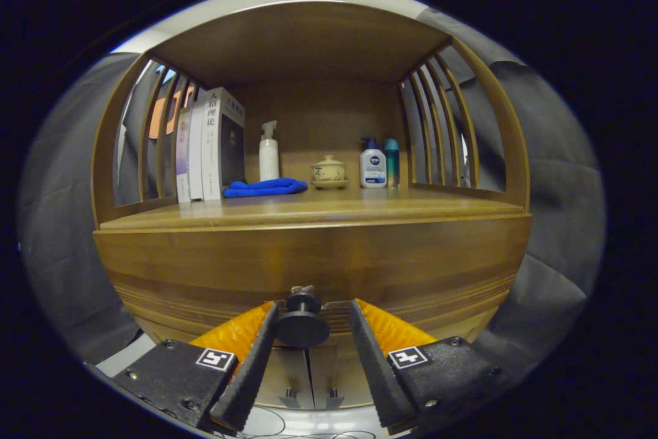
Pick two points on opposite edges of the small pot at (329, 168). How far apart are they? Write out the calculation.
Actual size: about 6.7 cm
Edges: (312, 168), (344, 167)
Size in the image = sqrt((344 - 312)^2 + (168 - 167)^2) = 32 px
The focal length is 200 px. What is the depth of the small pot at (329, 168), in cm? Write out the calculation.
Distance = focal length * actual size / size in the image = 200 * 6.7 / 32 = 41.9 cm
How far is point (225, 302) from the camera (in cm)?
14.9
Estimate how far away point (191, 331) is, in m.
0.157
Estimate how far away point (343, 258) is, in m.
0.138
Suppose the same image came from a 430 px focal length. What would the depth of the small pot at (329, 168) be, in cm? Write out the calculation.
Distance = focal length * actual size / size in the image = 430 * 6.7 / 32 = 90.0 cm
